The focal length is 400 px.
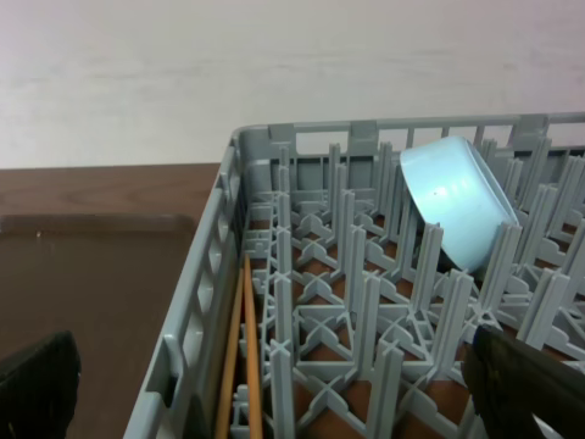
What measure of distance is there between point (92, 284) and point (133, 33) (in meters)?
0.343

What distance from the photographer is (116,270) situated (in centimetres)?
38.7

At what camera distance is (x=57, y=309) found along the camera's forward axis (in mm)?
341

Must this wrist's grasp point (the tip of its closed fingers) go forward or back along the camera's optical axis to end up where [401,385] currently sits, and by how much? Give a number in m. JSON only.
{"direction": "forward", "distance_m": 0.162}

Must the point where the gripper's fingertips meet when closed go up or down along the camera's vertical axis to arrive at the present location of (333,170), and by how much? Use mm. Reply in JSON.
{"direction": "up", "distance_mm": 89}

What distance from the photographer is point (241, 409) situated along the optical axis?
0.809 ft

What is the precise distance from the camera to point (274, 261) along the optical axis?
37.5cm

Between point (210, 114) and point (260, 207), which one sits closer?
point (260, 207)

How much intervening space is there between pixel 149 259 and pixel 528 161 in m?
0.444

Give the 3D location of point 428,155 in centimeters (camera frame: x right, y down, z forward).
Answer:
(10.9, -5.1, 32.5)

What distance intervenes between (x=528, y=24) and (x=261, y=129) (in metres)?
0.366

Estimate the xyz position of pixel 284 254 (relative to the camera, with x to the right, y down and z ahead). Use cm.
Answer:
(-0.6, 2.5, 28.9)

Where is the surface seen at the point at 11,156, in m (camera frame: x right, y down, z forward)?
(-0.453, -0.101, 0.604)

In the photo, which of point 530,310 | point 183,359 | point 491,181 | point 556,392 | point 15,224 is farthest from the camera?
point 15,224

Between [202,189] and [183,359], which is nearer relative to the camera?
[183,359]

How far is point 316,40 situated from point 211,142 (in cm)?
20.5

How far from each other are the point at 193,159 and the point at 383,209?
30.8 cm

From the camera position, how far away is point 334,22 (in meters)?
0.506

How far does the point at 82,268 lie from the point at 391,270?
0.307 metres

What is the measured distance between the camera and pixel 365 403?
0.262 m

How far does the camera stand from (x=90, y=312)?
0.337 m

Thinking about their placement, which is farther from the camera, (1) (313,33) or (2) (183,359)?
(1) (313,33)

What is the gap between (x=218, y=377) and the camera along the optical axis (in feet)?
0.832

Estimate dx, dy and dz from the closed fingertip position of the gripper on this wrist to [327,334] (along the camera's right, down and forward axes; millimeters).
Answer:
(32, 50, 197)

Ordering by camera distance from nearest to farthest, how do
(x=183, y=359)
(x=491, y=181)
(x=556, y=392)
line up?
(x=556, y=392) → (x=183, y=359) → (x=491, y=181)

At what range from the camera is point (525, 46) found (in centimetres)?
52.4

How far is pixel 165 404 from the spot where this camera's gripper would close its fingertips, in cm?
11.0
